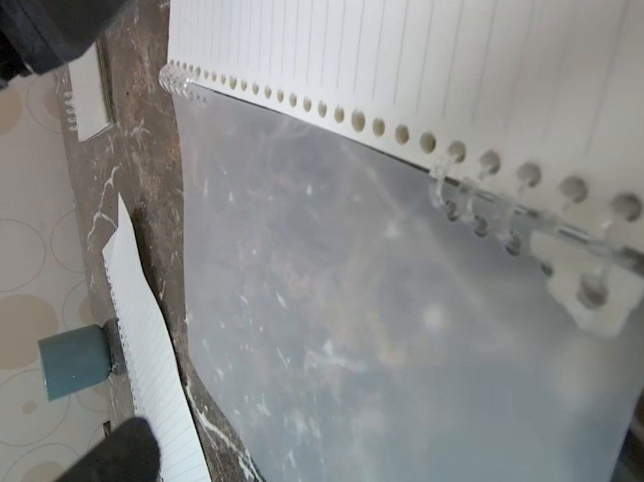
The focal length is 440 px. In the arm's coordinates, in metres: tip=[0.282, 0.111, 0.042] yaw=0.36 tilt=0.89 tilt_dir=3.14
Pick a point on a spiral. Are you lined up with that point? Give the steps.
Spiral: at (518, 207)
Spot straight below the gripper: (470, 371)
Error right in the picture ≈ 0.012 m
Error up in the picture ≈ 0.045 m
Picture right, in the arm's axes = (cos(yaw), sin(yaw)) = (cos(0.36), sin(0.36)) = (0.936, 0.352)
Picture up, in the arm's axes = (-sin(yaw), cos(yaw)) = (-0.352, 0.936)
Move = error right × picture right + error up × picture up = 0.012 × (0.936, 0.352) + 0.045 × (-0.352, 0.936) = (-0.005, 0.046) m
Target = tip + move = (0.282, 0.111) + (-0.005, 0.046) = (0.277, 0.157) m
Length of the move = √((-0.005)² + 0.046²) = 0.046 m
Lined up (within 0.02 m)? 0.046 ≥ 0.02, so no
